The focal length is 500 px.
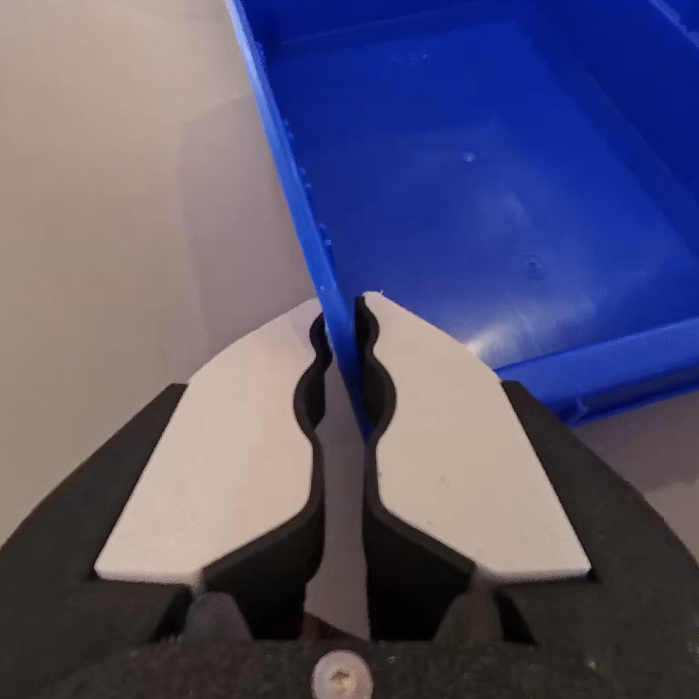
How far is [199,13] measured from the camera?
0.38 m

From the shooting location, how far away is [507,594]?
0.06 meters

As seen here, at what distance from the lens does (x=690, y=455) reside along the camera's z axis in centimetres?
19.8

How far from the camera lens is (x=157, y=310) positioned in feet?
0.78

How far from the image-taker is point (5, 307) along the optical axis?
239mm

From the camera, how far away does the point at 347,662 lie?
0.05m

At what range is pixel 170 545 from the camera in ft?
0.22

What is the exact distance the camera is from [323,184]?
250 mm
